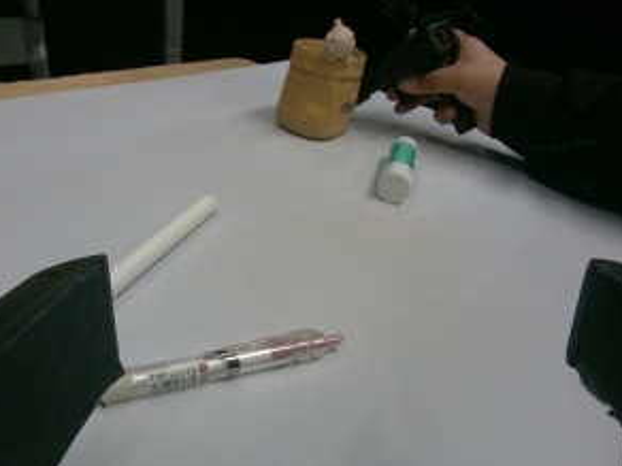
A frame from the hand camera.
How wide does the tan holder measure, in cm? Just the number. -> 6.9
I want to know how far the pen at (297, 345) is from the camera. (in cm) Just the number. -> 21.4
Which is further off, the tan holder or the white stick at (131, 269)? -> tan holder
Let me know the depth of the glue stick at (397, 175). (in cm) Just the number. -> 35.6
